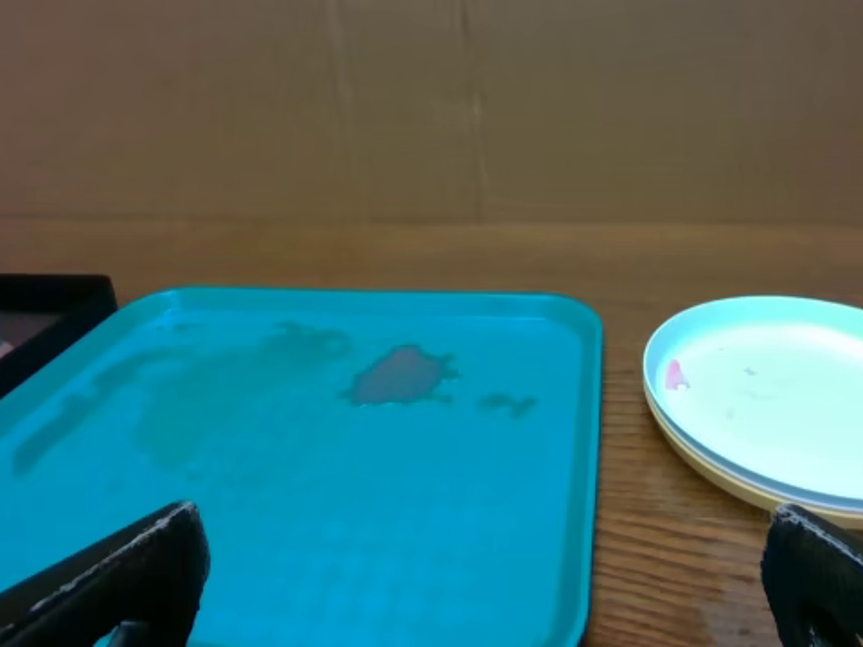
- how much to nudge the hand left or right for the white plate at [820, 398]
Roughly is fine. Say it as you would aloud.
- Right twenty centimetres.
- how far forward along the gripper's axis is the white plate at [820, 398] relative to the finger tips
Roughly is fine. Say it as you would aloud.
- Twenty-two centimetres.
